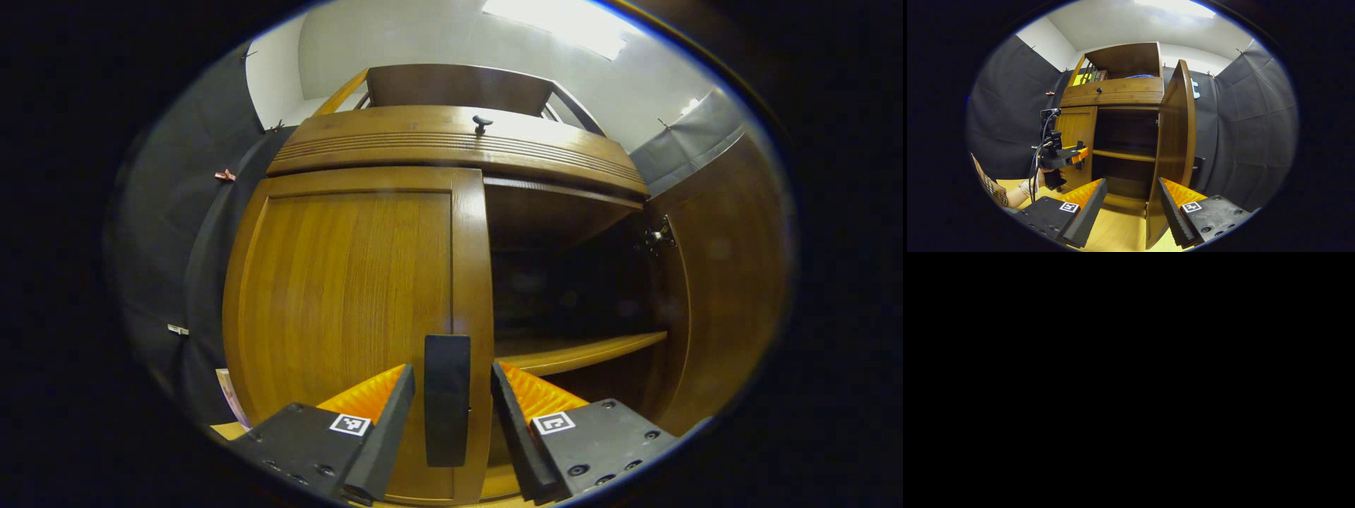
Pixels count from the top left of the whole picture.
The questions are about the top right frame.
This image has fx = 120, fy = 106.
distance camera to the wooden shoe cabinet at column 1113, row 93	464mm.
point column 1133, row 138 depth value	774mm.
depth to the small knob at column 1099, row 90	464mm.
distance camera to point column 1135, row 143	766mm.
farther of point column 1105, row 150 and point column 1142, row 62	Point column 1142, row 62.
